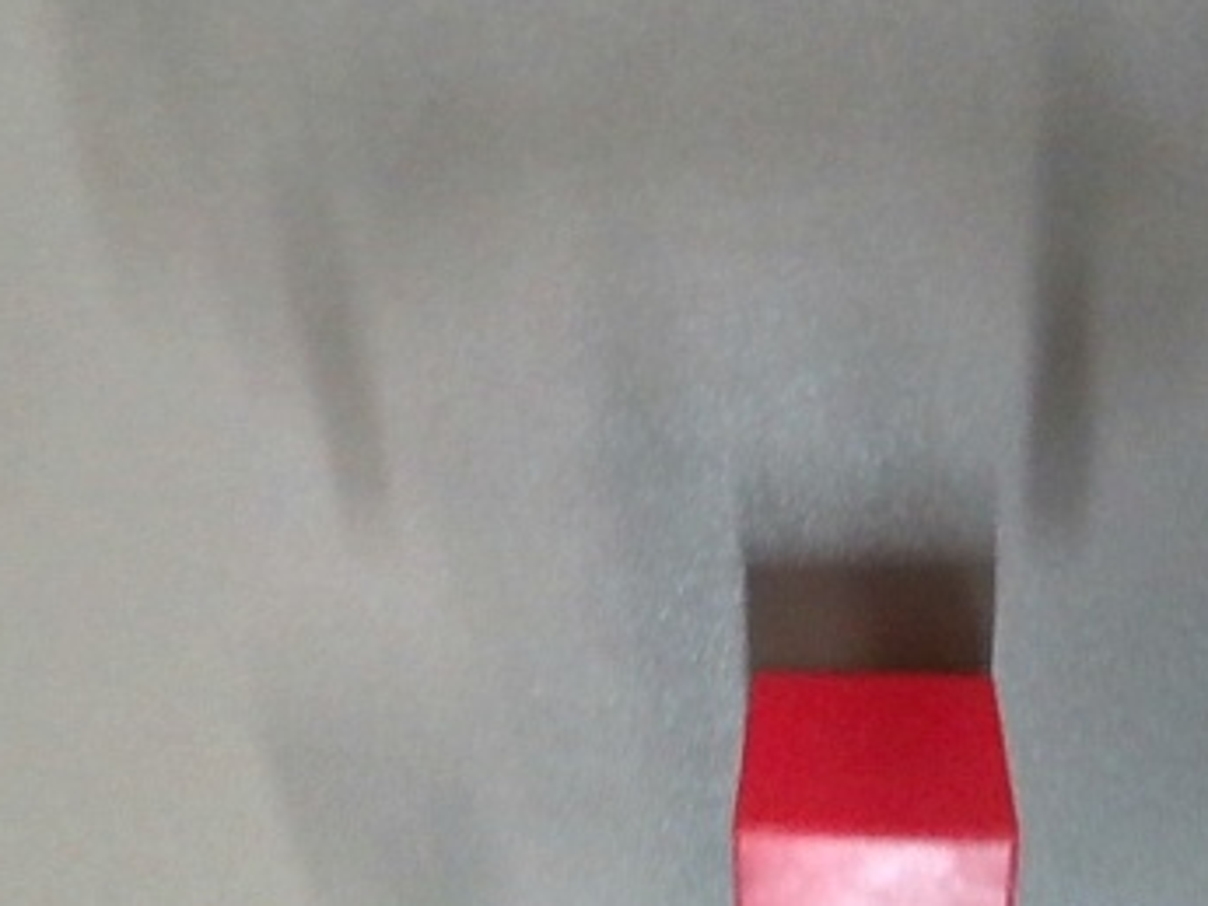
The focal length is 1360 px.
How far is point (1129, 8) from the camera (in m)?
0.160
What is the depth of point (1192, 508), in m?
0.185
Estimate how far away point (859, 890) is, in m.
0.164
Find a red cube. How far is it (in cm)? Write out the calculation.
Position in the image: (873, 792)
Opposite edges: (735, 855), (1012, 861)
Apparent size = sqrt((1012 - 735)^2 + (861 - 855)^2) = 277 px
Physical size ≈ 3.3 cm
Distance = focal length * physical size / apparent size = 1360 * 3.3 / 277 = 16.2 cm
